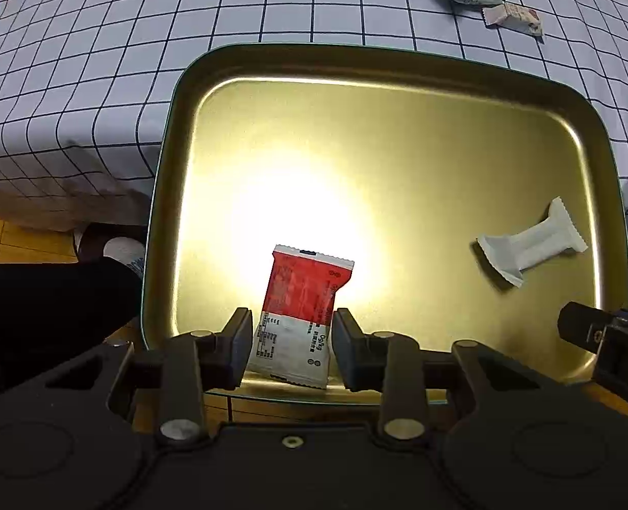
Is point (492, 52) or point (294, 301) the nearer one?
point (294, 301)

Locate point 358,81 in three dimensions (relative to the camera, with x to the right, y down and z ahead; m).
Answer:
(0.032, -0.117, 0.239)

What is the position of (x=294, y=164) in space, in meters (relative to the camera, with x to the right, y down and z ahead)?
(-0.012, -0.056, 0.234)

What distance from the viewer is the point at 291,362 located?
21.1cm

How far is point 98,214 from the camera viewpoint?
395 millimetres

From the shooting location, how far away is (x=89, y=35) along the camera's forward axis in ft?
0.90

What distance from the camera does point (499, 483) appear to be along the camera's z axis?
45mm

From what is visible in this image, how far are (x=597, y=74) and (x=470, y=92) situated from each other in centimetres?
16.6

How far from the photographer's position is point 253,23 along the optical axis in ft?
0.88

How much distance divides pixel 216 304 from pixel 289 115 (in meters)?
0.13

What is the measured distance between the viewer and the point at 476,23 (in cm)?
26.5

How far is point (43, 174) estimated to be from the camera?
0.944 ft

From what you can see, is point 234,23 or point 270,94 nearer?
point 270,94

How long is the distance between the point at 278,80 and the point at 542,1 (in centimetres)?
29.6

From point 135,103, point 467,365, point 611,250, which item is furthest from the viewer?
point 135,103

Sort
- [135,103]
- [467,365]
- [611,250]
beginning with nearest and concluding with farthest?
[467,365] → [611,250] → [135,103]

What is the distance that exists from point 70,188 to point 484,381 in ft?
1.22

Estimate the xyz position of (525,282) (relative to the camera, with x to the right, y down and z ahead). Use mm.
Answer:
(140, 20, 225)

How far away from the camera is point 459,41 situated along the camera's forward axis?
262 millimetres

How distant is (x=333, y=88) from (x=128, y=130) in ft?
0.50

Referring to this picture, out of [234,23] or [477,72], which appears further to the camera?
[234,23]

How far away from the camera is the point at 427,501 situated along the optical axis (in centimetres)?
4.6

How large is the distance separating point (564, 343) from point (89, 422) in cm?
27.2
